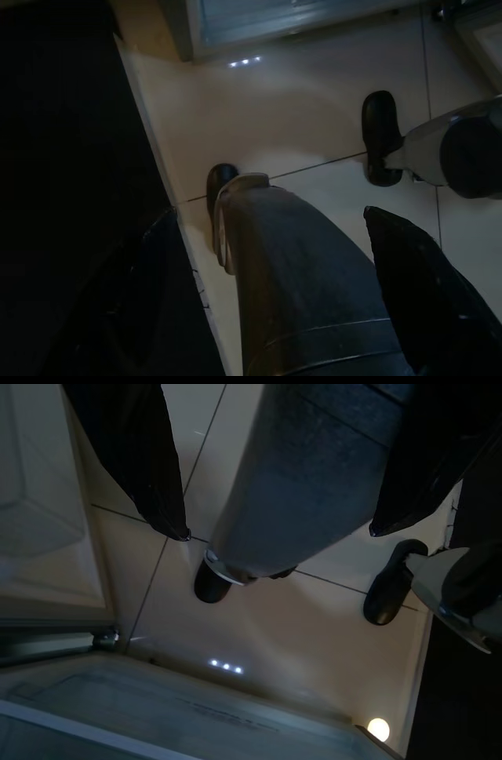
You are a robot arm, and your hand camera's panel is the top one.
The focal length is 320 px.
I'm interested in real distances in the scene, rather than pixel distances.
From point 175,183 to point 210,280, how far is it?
0.691 ft

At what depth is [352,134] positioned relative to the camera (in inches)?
24.64

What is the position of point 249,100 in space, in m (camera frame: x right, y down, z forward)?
(-0.006, -0.161, 0.581)

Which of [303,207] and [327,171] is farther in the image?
[327,171]

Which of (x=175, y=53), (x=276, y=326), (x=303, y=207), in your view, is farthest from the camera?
(x=175, y=53)

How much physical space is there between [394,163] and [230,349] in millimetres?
518

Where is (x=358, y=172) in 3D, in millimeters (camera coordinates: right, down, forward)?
(216, -30, 644)

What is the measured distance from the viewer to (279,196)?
0.770 feet

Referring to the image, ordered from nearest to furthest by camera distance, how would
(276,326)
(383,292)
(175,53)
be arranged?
(383,292) < (276,326) < (175,53)

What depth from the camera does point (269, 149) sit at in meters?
0.606

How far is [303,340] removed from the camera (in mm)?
104

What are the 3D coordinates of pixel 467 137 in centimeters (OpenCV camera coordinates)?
(22.1, -5.2, 32.0)

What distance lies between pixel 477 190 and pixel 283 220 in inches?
10.03

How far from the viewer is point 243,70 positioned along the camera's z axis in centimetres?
56.7

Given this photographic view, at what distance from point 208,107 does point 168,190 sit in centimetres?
17.0

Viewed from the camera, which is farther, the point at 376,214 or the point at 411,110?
the point at 411,110

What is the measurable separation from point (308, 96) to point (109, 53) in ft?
1.176

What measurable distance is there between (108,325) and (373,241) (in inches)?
3.16

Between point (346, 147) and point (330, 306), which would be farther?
point (346, 147)

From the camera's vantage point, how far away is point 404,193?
66.7 centimetres

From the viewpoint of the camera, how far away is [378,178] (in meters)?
0.632

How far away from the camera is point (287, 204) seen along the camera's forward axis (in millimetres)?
208

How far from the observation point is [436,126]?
1.255ft
